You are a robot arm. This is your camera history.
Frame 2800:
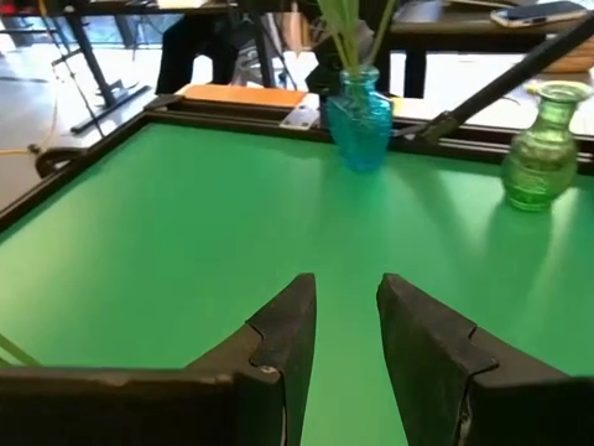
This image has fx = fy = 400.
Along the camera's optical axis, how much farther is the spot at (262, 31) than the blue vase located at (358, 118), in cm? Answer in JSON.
{"estimate_cm": 168.9}
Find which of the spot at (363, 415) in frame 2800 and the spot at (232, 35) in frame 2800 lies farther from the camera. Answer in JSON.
{"estimate": "spot at (232, 35) in frame 2800"}
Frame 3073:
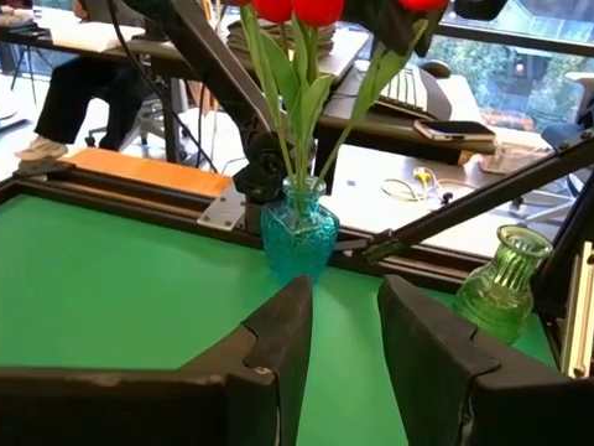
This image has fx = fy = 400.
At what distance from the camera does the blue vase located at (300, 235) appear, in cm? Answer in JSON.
{"estimate_cm": 43.3}
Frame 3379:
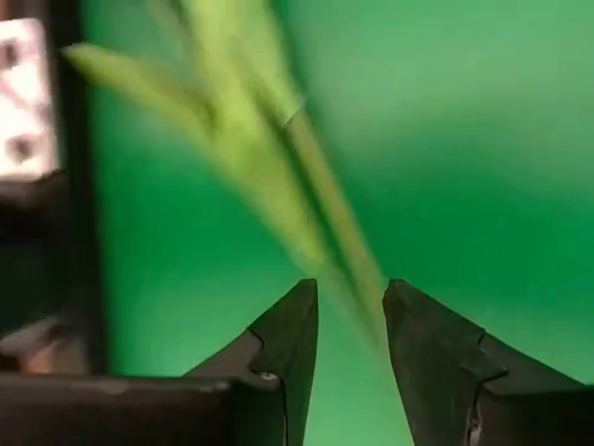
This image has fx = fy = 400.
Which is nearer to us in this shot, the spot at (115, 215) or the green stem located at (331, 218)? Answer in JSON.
{"estimate": "green stem located at (331, 218)"}
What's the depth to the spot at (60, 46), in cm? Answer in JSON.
{"estimate_cm": 15.4}
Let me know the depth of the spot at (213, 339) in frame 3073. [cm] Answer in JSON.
{"estimate_cm": 40.5}
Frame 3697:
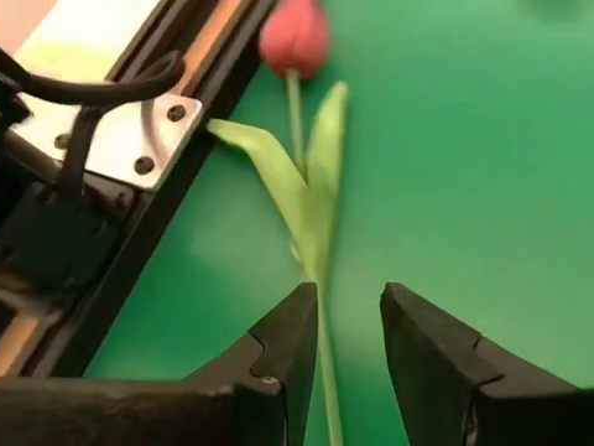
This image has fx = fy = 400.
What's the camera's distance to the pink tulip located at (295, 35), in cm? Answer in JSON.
{"estimate_cm": 20.9}
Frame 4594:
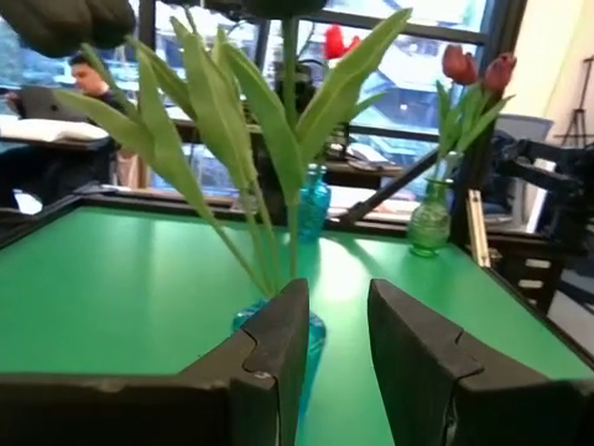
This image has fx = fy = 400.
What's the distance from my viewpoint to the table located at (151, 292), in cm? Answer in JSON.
{"estimate_cm": 49.4}
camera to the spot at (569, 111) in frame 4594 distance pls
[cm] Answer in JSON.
{"estimate_cm": 305.1}
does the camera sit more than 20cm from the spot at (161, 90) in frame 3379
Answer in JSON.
{"estimate": false}
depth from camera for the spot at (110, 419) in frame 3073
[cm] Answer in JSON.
{"estimate_cm": 3.5}
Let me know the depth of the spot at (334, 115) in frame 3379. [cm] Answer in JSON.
{"estimate_cm": 13.7}
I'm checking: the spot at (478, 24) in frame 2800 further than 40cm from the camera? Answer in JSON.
{"estimate": true}
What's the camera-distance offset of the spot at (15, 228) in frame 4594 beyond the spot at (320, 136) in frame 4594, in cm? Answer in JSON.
{"estimate_cm": 37.7}
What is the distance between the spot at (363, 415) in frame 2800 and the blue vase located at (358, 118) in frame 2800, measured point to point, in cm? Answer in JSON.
{"estimate_cm": 35.0}
